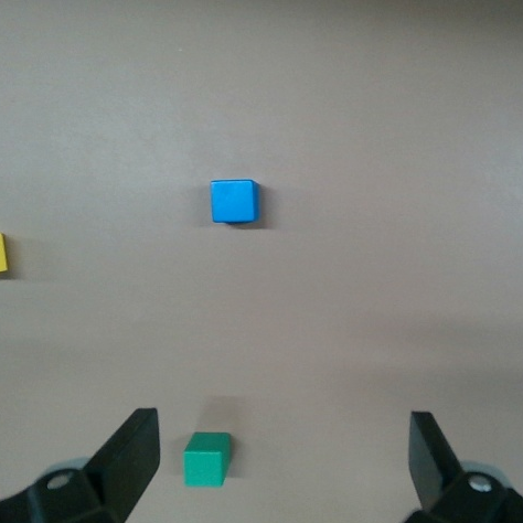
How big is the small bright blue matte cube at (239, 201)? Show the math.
Physical size ~ 5.5 cm
Endpoints: (211, 201), (258, 201)
Size in pixels = 258 - 211 = 47 px
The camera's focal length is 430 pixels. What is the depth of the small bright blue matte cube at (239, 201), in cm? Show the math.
Distance from the camera = focal length * physical size / size in pixels = 430 * 5.5 / 47 = 50.3 cm
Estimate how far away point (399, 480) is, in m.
0.595
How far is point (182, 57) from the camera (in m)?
0.530
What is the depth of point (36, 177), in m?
0.545
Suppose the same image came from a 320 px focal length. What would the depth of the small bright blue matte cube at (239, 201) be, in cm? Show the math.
Distance from the camera = focal length * physical size / size in pixels = 320 * 5.5 / 47 = 37.4 cm
